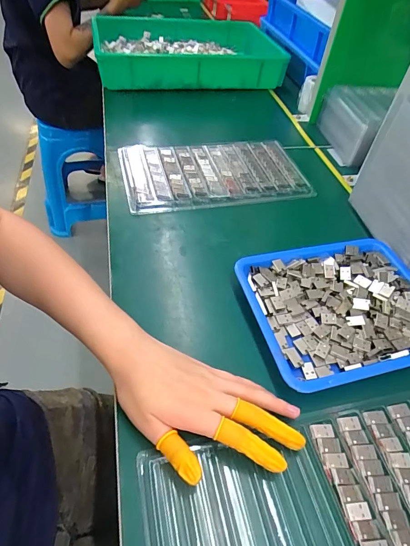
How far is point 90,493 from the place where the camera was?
1.458ft

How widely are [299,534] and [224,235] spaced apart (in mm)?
348

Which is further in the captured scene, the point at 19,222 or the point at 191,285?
the point at 191,285

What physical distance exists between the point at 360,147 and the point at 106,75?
1.831ft

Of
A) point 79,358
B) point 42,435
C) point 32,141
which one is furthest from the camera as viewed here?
point 32,141

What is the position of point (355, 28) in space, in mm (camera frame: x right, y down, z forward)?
(311, -505, 724)

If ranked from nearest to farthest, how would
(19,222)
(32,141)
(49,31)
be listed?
(19,222)
(49,31)
(32,141)

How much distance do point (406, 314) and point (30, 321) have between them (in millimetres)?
1268

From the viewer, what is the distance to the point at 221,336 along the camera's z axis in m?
0.38

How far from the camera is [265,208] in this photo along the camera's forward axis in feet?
1.77

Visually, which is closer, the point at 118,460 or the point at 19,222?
the point at 118,460

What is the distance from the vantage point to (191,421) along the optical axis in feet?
0.93

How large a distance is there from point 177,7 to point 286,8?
57.7 centimetres

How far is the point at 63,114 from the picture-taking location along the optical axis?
4.211 feet

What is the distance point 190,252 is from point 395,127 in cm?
32.2

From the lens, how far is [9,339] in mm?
1263

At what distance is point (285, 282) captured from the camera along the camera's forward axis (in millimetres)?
416

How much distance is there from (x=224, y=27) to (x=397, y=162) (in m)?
0.69

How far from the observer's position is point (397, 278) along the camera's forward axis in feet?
1.38

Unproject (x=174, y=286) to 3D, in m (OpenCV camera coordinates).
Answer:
(-0.037, 0.016, 0.427)

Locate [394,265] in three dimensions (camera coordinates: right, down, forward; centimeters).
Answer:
(23.8, -1.0, 44.1)

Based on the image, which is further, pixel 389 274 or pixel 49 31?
pixel 49 31

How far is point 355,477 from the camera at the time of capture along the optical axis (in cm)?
29.3
